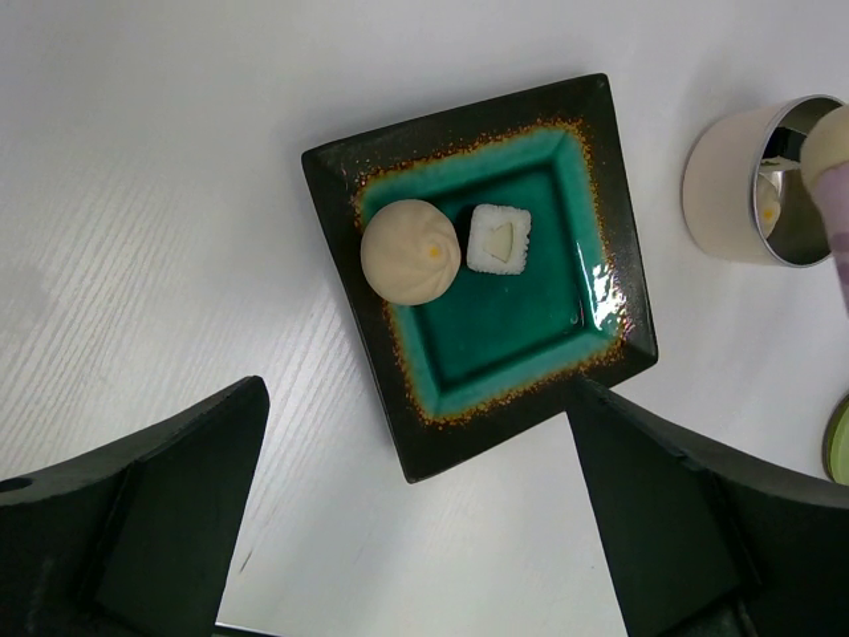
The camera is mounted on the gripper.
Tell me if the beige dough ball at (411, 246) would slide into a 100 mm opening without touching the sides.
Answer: yes
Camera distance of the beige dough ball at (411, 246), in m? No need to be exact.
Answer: 0.27 m
